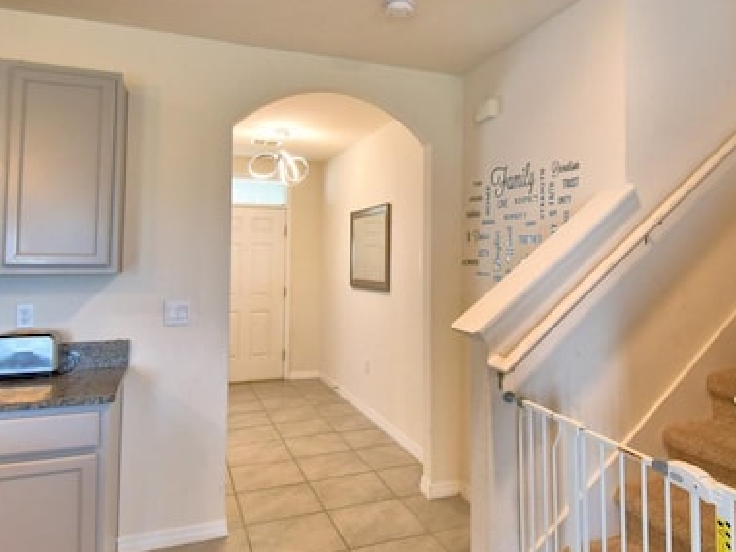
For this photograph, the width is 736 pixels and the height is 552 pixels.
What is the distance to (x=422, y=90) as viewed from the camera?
3293 millimetres

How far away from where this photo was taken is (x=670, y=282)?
7.40ft

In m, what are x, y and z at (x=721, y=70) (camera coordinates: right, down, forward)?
(1.53, -0.88, 2.23)

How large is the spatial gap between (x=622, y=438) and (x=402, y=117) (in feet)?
6.83

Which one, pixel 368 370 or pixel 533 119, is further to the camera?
pixel 368 370

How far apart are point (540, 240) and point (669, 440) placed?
99 centimetres

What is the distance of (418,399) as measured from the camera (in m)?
4.08

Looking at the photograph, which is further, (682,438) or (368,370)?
(368,370)

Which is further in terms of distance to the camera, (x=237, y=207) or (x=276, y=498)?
(x=237, y=207)

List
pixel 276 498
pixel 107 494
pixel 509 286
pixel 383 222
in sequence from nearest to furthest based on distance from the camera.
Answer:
1. pixel 509 286
2. pixel 107 494
3. pixel 276 498
4. pixel 383 222

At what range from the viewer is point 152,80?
9.21ft

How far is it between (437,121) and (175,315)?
1.86 m

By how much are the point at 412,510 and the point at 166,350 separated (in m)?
1.62

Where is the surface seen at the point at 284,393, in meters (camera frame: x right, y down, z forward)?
(-0.84, 1.19, 5.95)

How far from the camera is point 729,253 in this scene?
7.68 ft

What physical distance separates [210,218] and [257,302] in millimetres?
3660

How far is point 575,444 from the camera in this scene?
1.68 m

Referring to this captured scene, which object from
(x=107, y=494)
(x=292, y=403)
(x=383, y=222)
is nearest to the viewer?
(x=107, y=494)

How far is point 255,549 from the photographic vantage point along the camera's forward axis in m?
2.90

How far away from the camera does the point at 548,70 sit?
252 cm

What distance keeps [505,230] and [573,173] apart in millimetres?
599

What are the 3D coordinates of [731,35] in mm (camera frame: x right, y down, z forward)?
(1588, -1046, 2236)

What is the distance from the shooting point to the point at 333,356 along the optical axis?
20.3 feet
